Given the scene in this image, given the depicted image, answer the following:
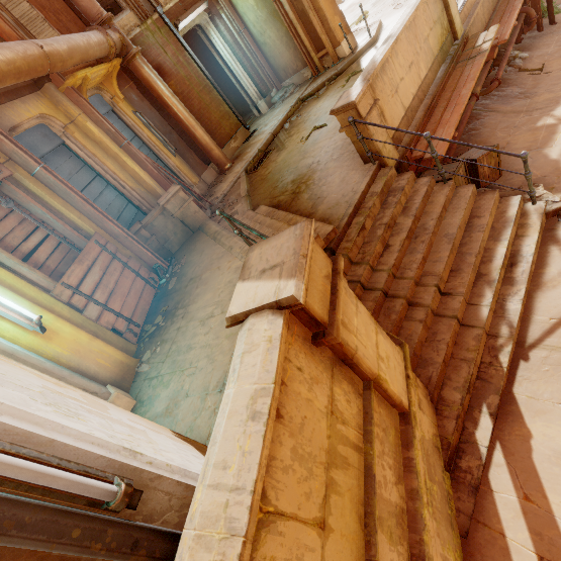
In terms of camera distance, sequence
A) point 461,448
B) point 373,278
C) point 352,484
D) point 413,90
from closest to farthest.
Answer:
1. point 352,484
2. point 461,448
3. point 373,278
4. point 413,90

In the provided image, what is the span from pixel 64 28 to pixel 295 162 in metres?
7.07

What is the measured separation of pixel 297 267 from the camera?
1.96m

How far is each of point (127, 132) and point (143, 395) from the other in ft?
26.3

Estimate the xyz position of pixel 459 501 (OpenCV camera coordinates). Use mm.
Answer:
(1905, 2352, 3371)

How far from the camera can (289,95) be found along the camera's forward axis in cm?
1280

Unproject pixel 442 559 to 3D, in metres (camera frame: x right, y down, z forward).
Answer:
(1.37, 2.35, 2.68)

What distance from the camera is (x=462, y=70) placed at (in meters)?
7.24

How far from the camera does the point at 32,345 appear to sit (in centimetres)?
407

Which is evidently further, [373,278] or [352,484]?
[373,278]

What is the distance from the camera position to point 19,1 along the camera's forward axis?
25.9 ft

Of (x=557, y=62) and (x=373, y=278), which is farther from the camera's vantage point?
(x=557, y=62)

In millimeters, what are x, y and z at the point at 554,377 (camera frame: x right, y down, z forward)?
(3141, 1112, 3610)

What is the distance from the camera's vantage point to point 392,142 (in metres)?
6.02

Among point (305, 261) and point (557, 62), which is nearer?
point (305, 261)

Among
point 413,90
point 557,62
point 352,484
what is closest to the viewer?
point 352,484

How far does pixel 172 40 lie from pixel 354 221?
9835mm

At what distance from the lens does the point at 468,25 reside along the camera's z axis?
800cm

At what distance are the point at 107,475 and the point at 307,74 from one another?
14365mm

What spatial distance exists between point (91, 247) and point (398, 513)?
5.95m

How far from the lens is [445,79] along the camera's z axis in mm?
7314

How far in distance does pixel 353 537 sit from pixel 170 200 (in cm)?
685

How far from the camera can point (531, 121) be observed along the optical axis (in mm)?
7166
